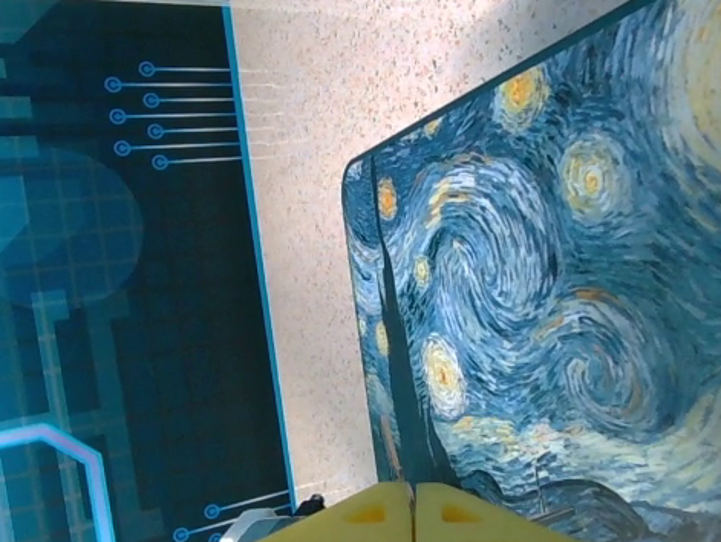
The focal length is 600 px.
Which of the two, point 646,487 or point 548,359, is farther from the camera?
point 548,359

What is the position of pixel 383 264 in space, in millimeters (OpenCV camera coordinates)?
(7, -2, 188)

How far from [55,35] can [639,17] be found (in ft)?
2.478

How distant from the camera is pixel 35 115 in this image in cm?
69.2

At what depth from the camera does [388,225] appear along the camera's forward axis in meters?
0.181

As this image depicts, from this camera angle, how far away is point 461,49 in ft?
0.876

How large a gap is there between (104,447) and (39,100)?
0.396 meters

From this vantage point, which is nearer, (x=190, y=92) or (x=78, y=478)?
(x=78, y=478)

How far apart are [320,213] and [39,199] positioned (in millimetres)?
386

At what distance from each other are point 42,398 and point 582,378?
704mm

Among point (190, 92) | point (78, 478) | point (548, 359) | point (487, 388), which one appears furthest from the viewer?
point (190, 92)

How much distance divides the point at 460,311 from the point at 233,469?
26.50 inches

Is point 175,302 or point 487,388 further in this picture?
point 175,302

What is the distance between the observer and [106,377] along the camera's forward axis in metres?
0.705

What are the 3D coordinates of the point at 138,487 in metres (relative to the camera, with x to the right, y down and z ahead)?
(-0.259, 0.255, 0.712)

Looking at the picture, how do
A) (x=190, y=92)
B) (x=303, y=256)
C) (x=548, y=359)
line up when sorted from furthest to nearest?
1. (x=190, y=92)
2. (x=303, y=256)
3. (x=548, y=359)

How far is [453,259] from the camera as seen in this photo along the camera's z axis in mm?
148

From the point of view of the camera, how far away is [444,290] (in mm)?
154

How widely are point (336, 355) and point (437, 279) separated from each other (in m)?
0.340

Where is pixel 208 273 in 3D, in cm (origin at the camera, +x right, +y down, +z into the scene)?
(-18.4, 0.4, 75.2)

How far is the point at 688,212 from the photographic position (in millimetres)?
85

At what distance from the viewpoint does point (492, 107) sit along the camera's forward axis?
0.125m

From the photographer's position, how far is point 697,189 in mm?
84
